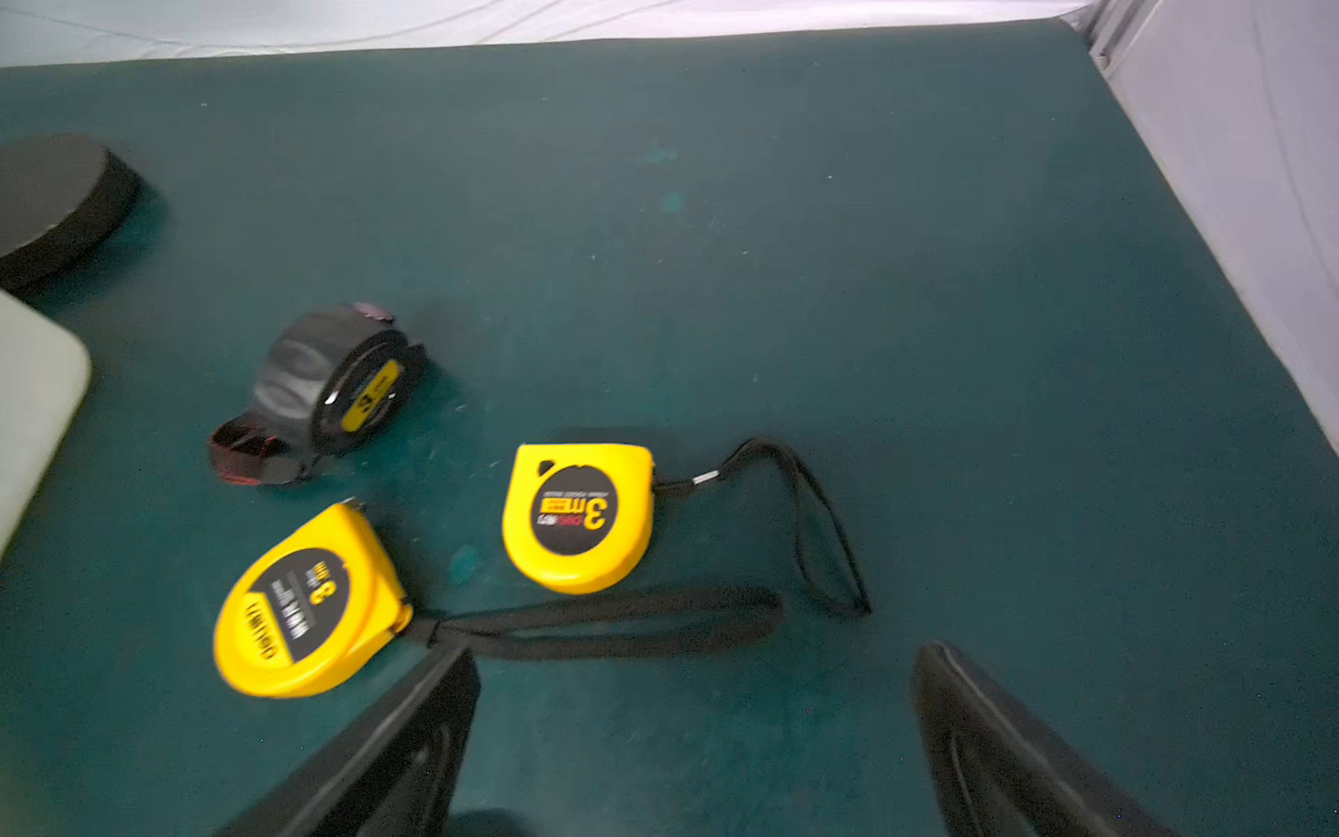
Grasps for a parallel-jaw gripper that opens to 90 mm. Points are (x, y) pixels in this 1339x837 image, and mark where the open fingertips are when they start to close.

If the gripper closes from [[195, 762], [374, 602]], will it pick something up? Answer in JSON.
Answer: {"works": false, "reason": "finger_hits_object"}

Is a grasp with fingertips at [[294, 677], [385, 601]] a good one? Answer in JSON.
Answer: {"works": false, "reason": "too_narrow"}

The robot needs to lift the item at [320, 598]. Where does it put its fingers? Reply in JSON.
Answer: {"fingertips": [[220, 696], [426, 541]]}

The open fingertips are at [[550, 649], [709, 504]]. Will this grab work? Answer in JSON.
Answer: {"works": false, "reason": "slips"}

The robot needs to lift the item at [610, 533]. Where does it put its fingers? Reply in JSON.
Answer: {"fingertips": [[607, 626], [619, 435]]}

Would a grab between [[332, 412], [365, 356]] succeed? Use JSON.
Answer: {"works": false, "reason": "too_narrow"}

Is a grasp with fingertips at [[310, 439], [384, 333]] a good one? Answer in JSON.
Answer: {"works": false, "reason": "too_narrow"}

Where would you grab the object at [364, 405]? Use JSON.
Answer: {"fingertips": [[280, 473], [411, 309]]}

